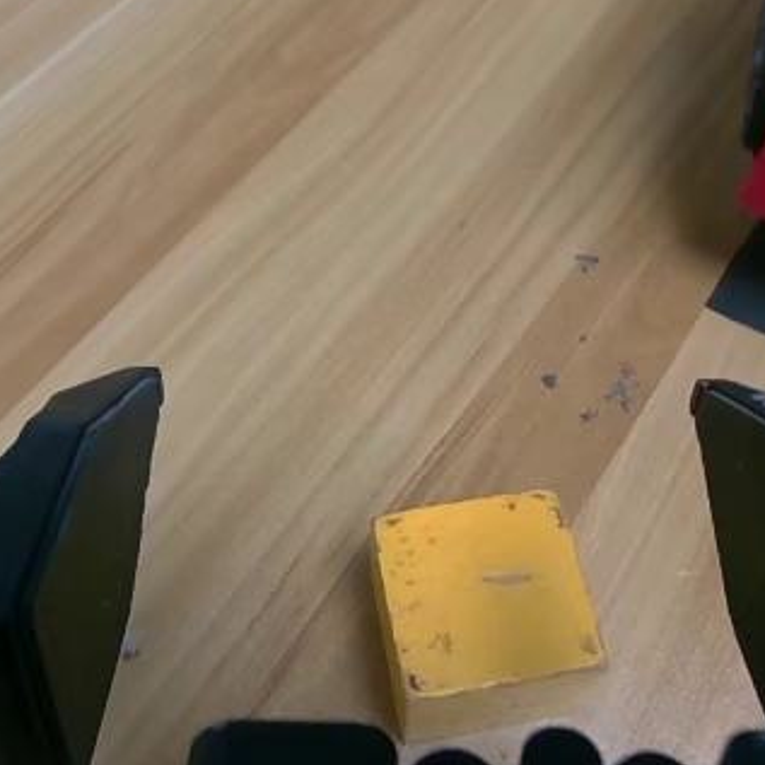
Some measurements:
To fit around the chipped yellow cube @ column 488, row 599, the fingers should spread 40 millimetres.
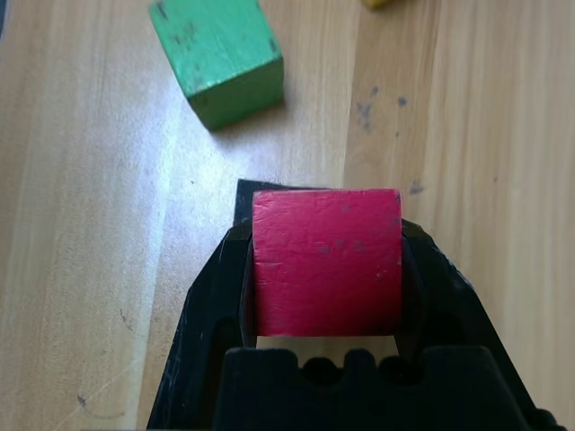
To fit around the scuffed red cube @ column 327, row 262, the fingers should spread 40 millimetres.
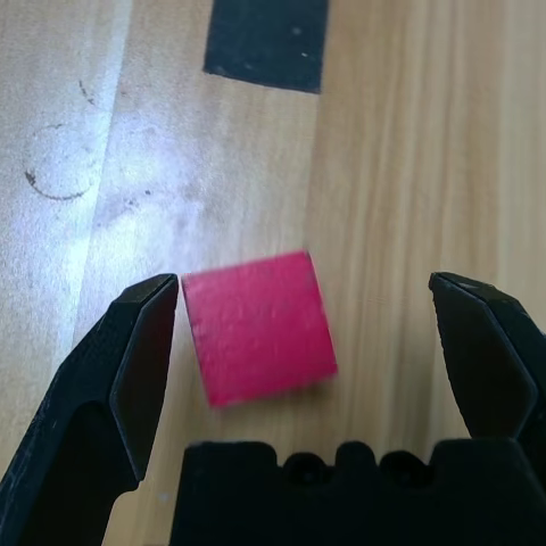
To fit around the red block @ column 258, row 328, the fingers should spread 38 millimetres.
